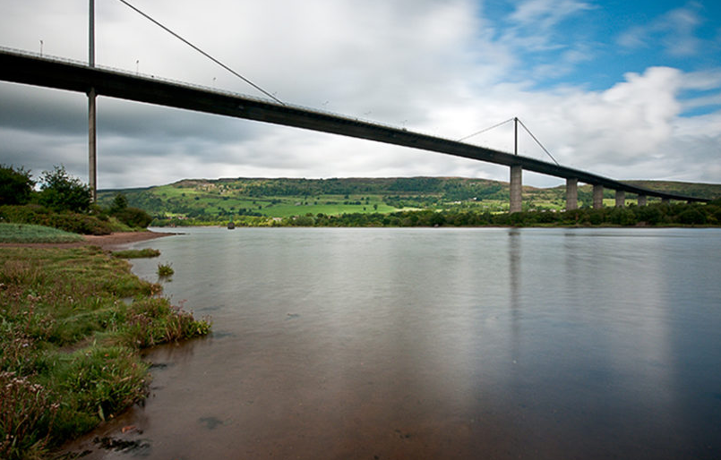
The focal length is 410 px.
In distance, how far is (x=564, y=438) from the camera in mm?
4315

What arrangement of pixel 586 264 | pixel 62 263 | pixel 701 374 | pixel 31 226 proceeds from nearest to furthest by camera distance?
pixel 701 374 → pixel 62 263 → pixel 586 264 → pixel 31 226

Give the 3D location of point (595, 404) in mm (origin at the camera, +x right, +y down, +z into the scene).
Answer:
(3011, 2238, 5223)

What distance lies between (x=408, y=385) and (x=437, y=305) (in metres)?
6.20

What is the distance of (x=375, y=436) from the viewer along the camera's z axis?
14.3 feet

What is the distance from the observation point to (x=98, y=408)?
4.64 meters

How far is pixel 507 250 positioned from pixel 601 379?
28.4 meters

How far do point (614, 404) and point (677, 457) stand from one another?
1222 millimetres

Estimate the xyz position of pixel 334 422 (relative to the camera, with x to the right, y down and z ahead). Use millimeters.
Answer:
(-298, 2217, 4683)

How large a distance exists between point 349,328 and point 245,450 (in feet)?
16.9

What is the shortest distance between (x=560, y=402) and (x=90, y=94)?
176 feet

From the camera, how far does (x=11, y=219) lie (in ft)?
106

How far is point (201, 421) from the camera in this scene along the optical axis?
469cm

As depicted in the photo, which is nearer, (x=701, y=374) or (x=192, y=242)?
(x=701, y=374)

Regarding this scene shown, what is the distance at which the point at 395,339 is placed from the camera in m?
8.25

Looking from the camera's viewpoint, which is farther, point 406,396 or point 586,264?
point 586,264

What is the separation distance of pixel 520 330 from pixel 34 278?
1170 centimetres

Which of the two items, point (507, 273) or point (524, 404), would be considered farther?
point (507, 273)

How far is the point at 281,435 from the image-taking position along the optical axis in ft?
14.4

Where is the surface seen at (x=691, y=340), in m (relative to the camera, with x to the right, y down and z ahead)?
(6.77, 2.26, 8.30)

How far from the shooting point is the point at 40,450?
336 cm

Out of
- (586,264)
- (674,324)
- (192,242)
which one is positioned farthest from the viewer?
(192,242)

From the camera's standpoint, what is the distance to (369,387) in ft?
18.9
